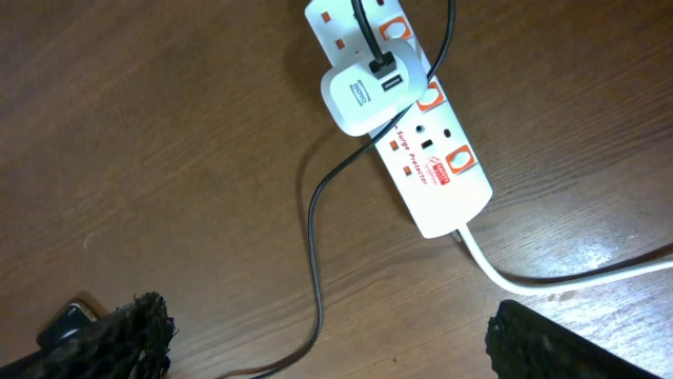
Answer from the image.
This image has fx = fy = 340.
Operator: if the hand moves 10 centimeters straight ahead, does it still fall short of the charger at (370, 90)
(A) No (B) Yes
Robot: (B)
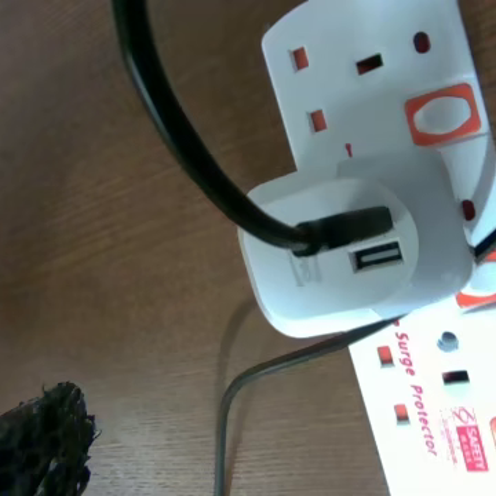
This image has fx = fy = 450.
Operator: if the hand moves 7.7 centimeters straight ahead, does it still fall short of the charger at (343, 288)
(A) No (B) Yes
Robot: (A)
